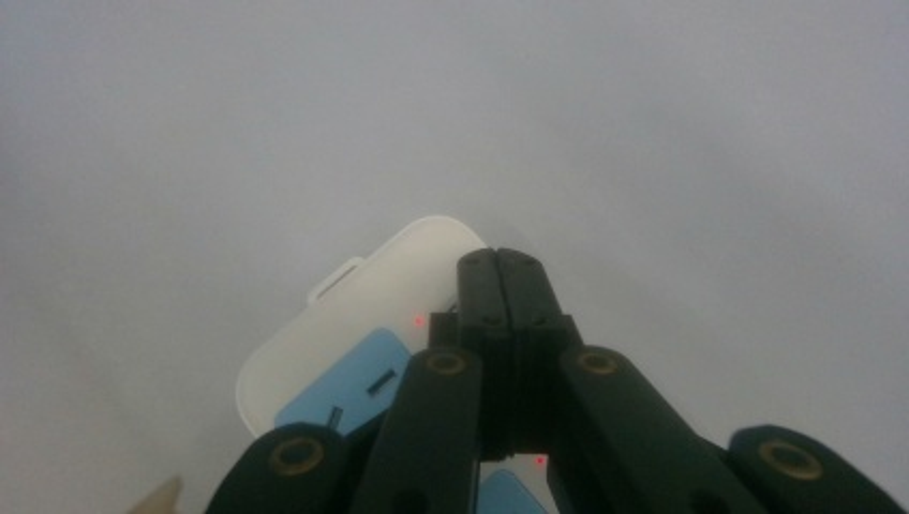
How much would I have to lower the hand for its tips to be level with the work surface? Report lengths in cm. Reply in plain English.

The fingertips are 2.9 centimeters off the work surface.

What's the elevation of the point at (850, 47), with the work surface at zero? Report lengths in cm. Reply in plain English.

Relative to the work surface, the height of the point at (850, 47) is 0.0 centimeters.

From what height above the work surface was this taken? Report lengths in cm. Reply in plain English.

The camera is 14.1 centimeters above the work surface.

